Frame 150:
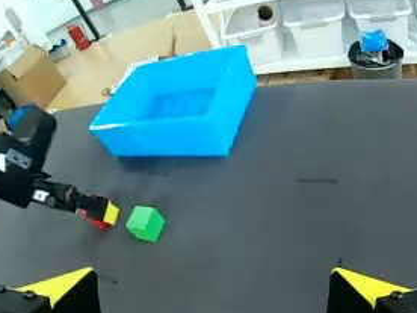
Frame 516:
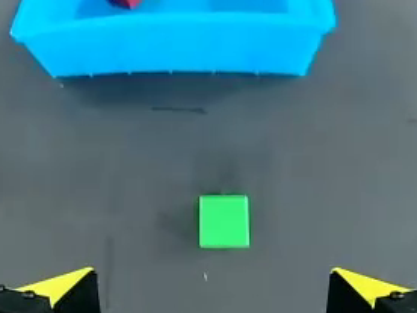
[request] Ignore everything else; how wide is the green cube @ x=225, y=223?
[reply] Maybe 1.2 inches.
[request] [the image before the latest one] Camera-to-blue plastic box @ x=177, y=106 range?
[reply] Roughly 21.3 inches from the viewpoint.
